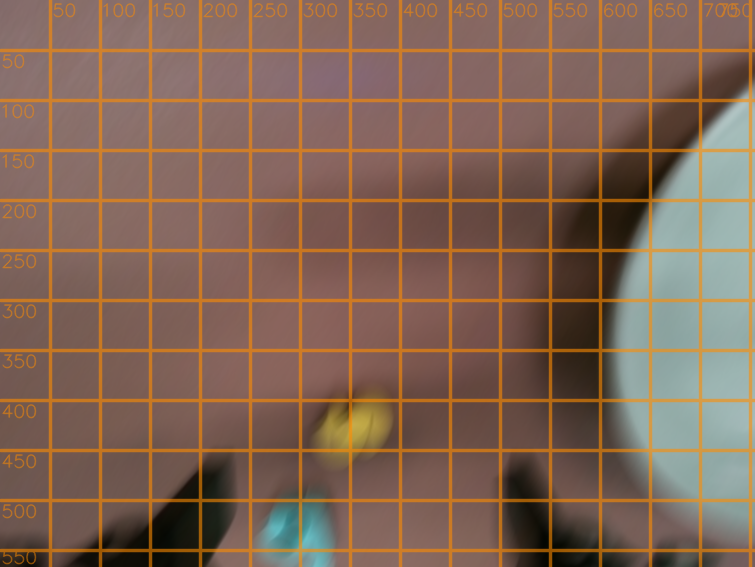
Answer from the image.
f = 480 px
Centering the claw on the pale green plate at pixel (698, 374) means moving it 0.131 m right and 0.026 m up.
